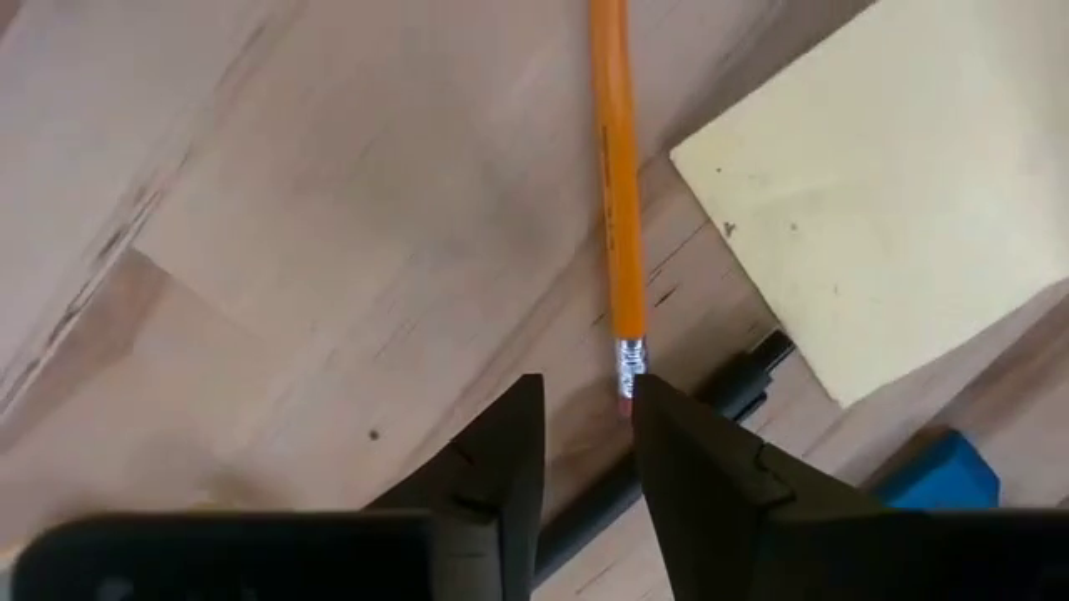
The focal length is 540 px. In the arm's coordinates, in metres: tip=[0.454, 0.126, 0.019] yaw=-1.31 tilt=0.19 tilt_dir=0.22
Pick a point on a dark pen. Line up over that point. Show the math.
Dark pen: at (734, 383)
Spot straight below the gripper: (587, 363)
Offset right in the picture ≈ 0.034 m
Offset up in the picture ≈ -0.004 m
Picture right, in the arm's axes = (cos(yaw), sin(yaw)) = (cos(-1.31), sin(-1.31)) = (0.258, -0.966)
Picture up, in the arm's axes = (-sin(yaw), cos(yaw)) = (0.966, 0.258)
Move = offset right × picture right + offset up × picture up = 0.034 × (0.258, -0.966) + (-0.004) × (0.966, 0.258) = (0.005, -0.034) m
Target = tip + move = (0.454, 0.126) + (0.005, -0.034) = (0.459, 0.092) m
Length of the move = √(0.005² + (-0.034)²) = 0.034 m
Lined up to begin with (within 0.02 m)? 0.034 ≥ 0.02, so no
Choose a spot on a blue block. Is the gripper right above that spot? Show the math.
Blue block: at (944, 473)
Spot straight below the gripper: (587, 363)
Offset right in the picture ≈ 0.090 m
Offset up in the picture ≈ -0.028 m
Picture right, in the arm's axes = (cos(yaw), sin(yaw)) = (cos(-1.31), sin(-1.31)) = (0.258, -0.966)
Picture up, in the arm's axes = (-sin(yaw), cos(yaw)) = (0.966, 0.258)
Move = offset right × picture right + offset up × picture up = 0.090 × (0.258, -0.966) + (-0.028) × (0.966, 0.258) = (-0.004, -0.094) m
Target = tip + move = (0.454, 0.126) + (-0.004, -0.094) = (0.450, 0.032) m
Length of the move = √((-0.004)² + (-0.094)²) = 0.094 m
Lined up (within 0.02 m)? 0.094 ≥ 0.02, so no
